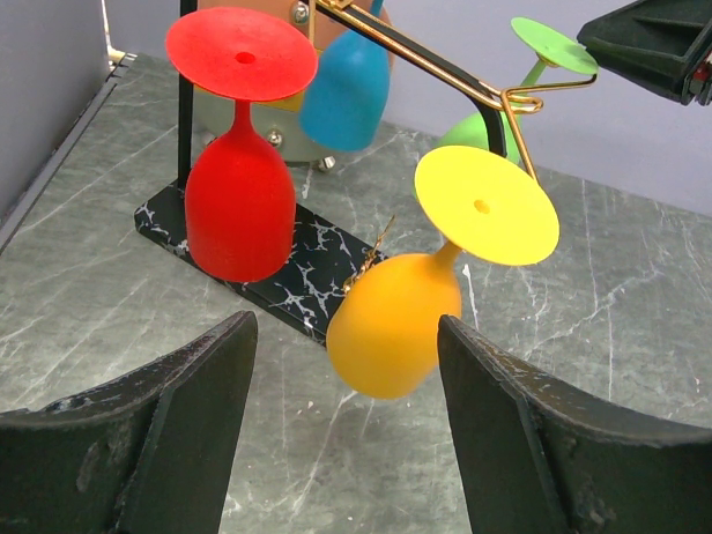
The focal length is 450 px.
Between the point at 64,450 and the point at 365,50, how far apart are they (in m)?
0.41

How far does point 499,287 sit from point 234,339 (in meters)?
0.52

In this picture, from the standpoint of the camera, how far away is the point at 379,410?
0.44m

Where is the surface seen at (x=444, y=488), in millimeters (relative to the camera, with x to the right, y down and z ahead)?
(81, 204, 415)

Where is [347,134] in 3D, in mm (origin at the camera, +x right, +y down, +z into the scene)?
(-9, -130, 445)

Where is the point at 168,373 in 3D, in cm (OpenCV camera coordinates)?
(-3.8, 2.2, 9.1)

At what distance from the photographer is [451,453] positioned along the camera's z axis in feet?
1.43

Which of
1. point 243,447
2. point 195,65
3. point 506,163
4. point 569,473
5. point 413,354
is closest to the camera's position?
point 569,473

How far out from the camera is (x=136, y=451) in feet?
0.23

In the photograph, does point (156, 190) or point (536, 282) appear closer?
point (156, 190)

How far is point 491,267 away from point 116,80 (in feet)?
1.90

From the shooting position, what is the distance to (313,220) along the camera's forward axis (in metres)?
0.54

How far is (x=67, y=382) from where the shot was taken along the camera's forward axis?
37.2 centimetres

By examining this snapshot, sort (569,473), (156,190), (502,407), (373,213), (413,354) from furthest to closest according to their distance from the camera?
1. (373,213)
2. (156,190)
3. (413,354)
4. (502,407)
5. (569,473)

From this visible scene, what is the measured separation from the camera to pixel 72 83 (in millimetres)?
569

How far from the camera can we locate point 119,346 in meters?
0.40

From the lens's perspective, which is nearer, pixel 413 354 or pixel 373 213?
pixel 413 354

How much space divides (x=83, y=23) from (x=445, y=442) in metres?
0.67

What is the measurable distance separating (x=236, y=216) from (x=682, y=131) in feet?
2.60

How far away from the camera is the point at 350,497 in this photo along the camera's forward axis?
38.6 centimetres

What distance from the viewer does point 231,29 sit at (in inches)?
9.32

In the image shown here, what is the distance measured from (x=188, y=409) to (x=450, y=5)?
665mm

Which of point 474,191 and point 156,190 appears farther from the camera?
point 156,190
